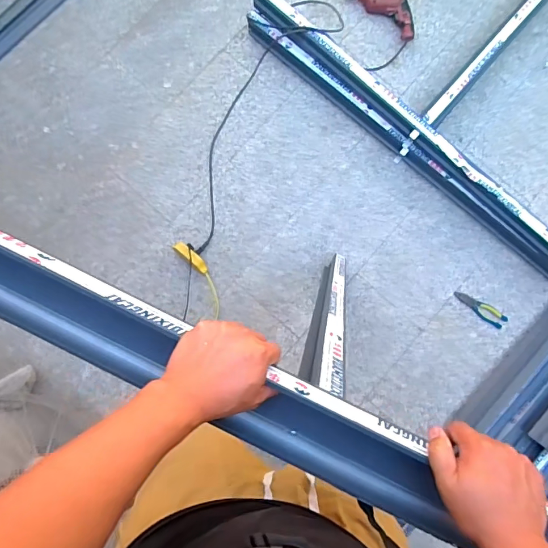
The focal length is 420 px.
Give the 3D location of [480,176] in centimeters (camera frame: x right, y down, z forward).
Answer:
(64.9, -30.9, 129.6)

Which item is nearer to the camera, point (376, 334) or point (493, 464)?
point (493, 464)

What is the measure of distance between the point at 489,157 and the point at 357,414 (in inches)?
53.03

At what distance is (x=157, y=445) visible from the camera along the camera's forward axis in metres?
0.385

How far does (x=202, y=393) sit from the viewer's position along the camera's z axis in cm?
43.4

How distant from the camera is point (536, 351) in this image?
1.412m

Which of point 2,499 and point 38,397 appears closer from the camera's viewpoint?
point 2,499

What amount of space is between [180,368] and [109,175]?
1.211 metres

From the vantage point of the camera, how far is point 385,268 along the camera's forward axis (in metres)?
1.435

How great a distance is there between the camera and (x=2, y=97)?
149.0 cm

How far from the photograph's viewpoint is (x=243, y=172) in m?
1.468

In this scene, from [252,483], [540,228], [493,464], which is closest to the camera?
[493,464]

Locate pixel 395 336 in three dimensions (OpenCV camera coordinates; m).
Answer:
(0.411, 0.212, 1.415)

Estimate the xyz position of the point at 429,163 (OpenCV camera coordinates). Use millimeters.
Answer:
(521, -373, 1385)

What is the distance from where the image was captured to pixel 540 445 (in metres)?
1.312

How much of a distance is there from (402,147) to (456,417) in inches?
36.41

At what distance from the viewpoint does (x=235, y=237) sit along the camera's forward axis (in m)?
1.447

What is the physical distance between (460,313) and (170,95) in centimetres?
128.4

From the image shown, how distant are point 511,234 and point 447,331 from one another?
1.278 ft

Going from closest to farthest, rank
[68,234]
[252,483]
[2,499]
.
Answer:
[2,499] → [252,483] → [68,234]

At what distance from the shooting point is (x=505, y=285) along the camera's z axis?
143.8cm

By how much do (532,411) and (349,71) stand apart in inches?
49.48

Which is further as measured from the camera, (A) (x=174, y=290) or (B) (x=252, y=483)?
(A) (x=174, y=290)
